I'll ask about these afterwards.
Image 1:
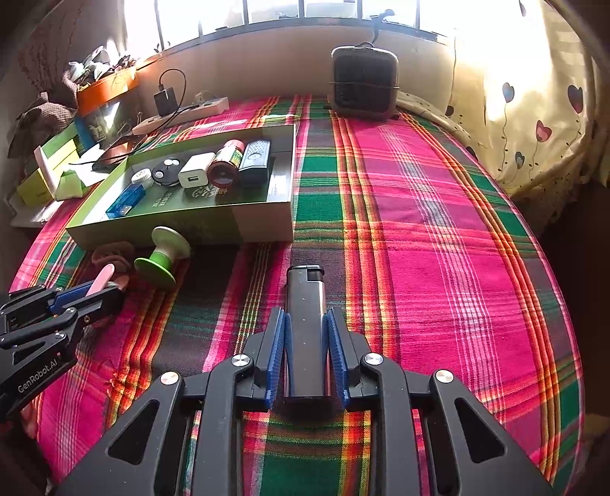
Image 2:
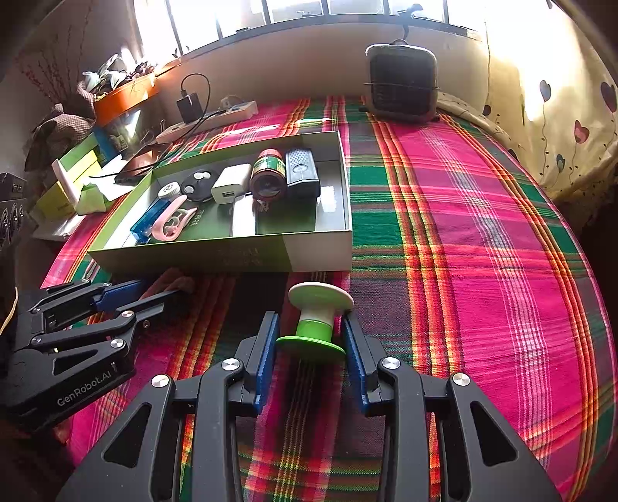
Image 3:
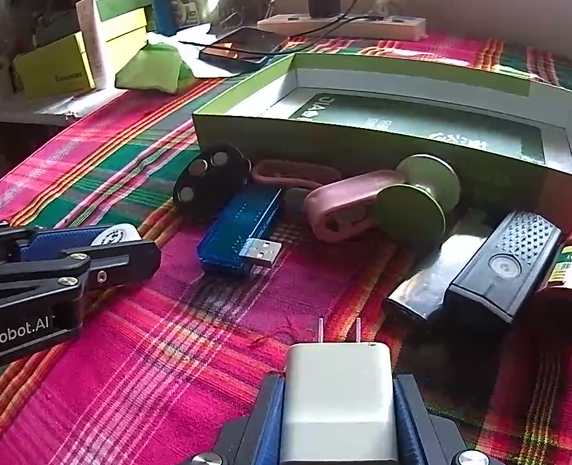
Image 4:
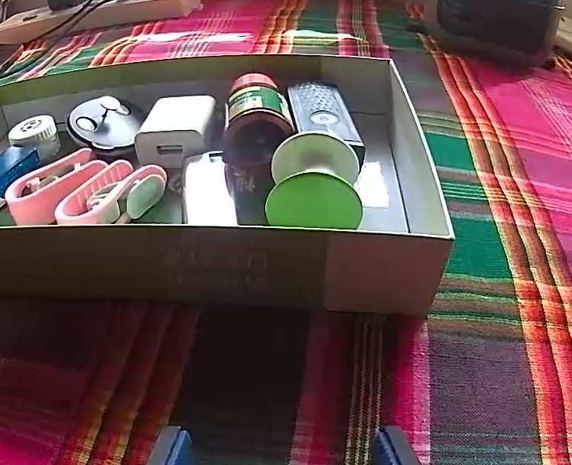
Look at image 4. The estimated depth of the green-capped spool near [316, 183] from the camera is 0.155 m.
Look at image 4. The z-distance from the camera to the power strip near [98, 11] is 0.443 m.
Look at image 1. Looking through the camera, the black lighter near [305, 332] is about 0.113 m away.
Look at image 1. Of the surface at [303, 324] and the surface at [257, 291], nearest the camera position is the surface at [303, 324].
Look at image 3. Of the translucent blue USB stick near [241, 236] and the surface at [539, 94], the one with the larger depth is the surface at [539, 94].
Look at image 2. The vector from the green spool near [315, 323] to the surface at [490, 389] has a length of 0.105 m.
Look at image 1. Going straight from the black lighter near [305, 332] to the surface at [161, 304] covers 0.100 m.
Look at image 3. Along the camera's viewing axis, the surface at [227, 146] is 0.214 m out.
